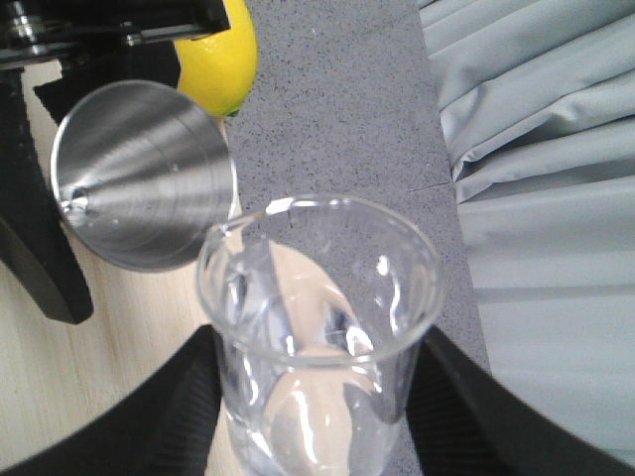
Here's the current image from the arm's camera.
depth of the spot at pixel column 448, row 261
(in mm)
544 mm.
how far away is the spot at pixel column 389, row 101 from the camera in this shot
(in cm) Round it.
49 cm.
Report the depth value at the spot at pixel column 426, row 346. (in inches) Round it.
4 in.
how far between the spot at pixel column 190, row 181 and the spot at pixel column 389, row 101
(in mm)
393 mm.
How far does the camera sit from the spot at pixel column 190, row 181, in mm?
134 mm.
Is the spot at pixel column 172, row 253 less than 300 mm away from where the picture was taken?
Yep.
